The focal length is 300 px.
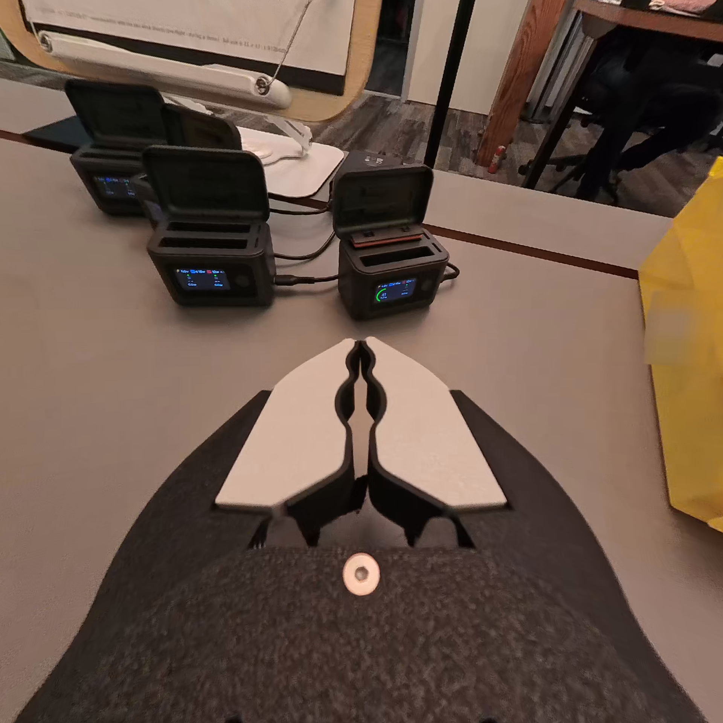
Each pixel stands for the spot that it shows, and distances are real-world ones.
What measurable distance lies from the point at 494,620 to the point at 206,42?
0.383m

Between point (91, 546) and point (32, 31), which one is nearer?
point (91, 546)

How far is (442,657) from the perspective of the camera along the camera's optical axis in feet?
0.135

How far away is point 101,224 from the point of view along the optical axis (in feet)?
0.945

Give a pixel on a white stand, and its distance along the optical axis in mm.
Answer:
(297, 164), 398 mm

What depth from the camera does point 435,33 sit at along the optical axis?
2.725m

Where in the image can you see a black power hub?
(369, 160)

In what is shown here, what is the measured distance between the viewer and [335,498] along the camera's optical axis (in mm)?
71

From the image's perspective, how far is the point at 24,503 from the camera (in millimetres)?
149

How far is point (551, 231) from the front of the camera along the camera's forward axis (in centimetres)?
36.1

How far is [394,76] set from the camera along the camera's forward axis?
347.4 centimetres

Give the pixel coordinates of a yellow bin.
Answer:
[693,333]

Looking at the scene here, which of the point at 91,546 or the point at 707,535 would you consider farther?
the point at 707,535

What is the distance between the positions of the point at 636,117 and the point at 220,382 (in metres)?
2.351

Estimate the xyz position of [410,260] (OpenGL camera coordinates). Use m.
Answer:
(0.035, 0.071, -0.215)

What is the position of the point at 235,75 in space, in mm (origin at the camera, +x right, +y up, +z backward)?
(-98, 223, -236)

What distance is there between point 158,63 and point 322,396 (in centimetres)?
32.5

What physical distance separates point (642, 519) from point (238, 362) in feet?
0.859

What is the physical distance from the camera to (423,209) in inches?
9.52

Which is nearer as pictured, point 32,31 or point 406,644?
point 406,644
